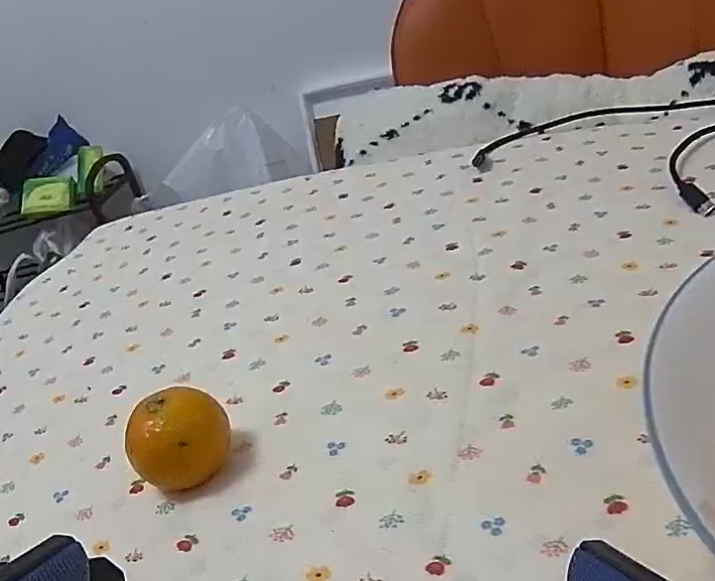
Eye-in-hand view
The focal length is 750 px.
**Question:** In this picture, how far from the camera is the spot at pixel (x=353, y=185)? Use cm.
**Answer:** 50.1cm

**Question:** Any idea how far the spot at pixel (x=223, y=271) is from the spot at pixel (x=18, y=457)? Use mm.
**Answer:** 167mm

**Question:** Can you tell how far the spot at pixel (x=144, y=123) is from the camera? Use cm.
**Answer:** 187.6cm

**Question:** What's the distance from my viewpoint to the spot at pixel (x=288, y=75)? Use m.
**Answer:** 1.756m

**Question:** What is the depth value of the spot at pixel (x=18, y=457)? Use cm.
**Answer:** 31.7cm

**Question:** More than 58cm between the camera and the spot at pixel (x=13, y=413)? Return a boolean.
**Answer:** false

